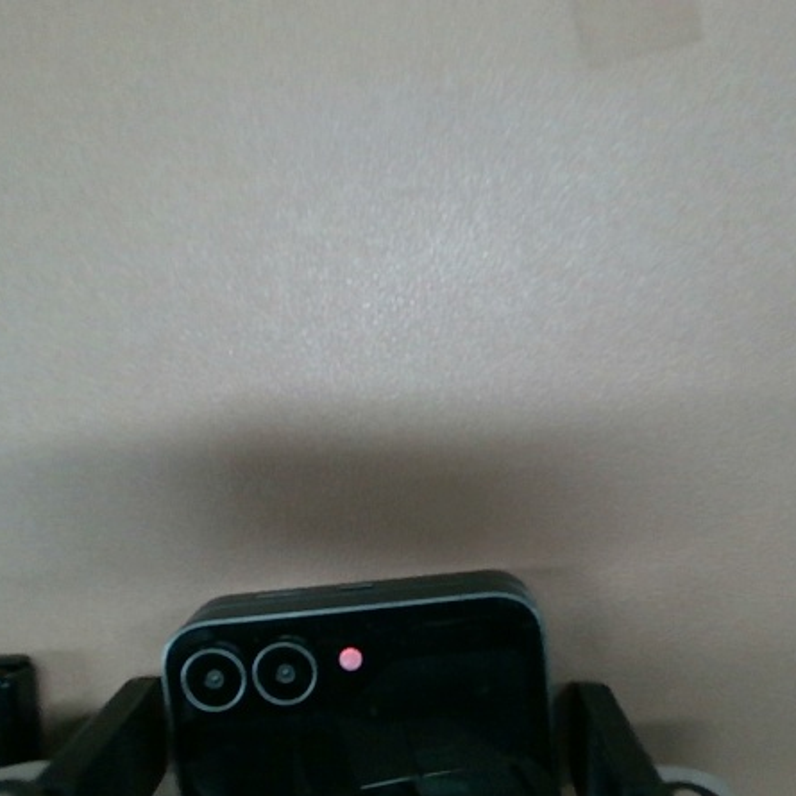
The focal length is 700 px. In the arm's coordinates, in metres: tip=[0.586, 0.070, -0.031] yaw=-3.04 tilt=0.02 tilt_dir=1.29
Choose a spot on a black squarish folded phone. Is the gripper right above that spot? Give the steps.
Black squarish folded phone: at (356, 671)
Going straight down, the gripper lands at: (369, 699)
Error right in the image ≈ 0.001 m
Error up in the image ≈ 0.024 m
Image right, in the arm's axes = (cos(yaw), sin(yaw)) = (cos(-3.04), sin(-3.04)) = (-0.995, -0.101)
Image up, in the arm's axes = (-sin(yaw), cos(yaw)) = (0.101, -0.995)
Move = error right · image right + error up · image up = 0.001 · (-0.995, -0.101) + 0.024 · (0.101, -0.995) = (0.001, -0.024) m
Goal = tip + move = (0.586, 0.070) + (0.001, -0.024) = (0.587, 0.046) m
Distance to move = √(0.001² + (-0.024)²) = 0.024 m
Lined up (within 0.02 m)? 0.024 ≥ 0.02, so no
